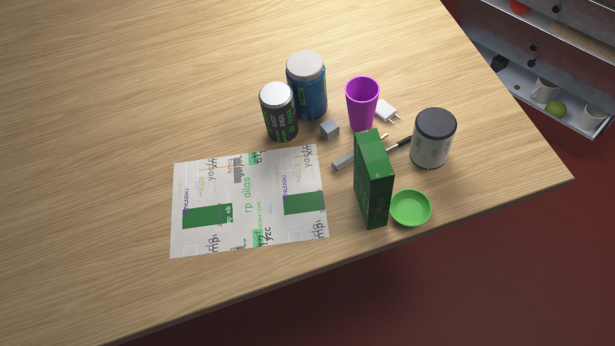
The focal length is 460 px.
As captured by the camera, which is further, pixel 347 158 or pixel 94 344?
pixel 347 158

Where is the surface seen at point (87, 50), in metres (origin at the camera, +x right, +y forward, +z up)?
(-0.550, 1.162, 0.306)

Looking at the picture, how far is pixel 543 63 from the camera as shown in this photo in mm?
1619

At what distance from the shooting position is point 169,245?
86.9 centimetres

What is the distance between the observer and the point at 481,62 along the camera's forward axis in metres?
1.04

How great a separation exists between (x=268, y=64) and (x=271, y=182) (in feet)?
1.05

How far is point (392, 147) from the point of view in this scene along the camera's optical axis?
0.93 m

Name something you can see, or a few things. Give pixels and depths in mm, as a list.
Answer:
- cup (362, 109): 887 mm
- bowl (410, 207): 864 mm
- can (279, 111): 876 mm

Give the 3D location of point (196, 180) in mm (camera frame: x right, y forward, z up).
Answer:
(-224, 937, -16)

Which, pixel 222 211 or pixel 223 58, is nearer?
pixel 222 211

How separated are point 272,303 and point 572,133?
1.15m

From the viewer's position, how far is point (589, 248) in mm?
1457

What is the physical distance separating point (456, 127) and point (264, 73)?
1.527ft

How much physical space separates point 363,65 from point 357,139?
15.10 inches

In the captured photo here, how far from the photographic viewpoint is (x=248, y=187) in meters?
0.92

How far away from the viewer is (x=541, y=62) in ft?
5.33

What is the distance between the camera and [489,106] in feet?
3.19

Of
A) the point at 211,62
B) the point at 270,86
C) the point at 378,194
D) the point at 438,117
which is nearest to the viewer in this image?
the point at 378,194
